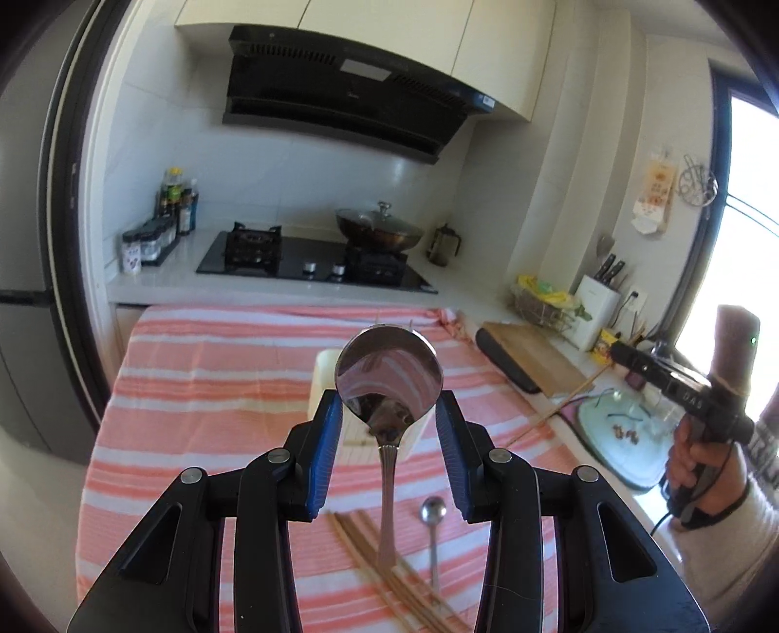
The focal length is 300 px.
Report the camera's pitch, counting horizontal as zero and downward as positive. 27 deg.
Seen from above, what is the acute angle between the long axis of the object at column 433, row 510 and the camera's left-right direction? 87 deg.
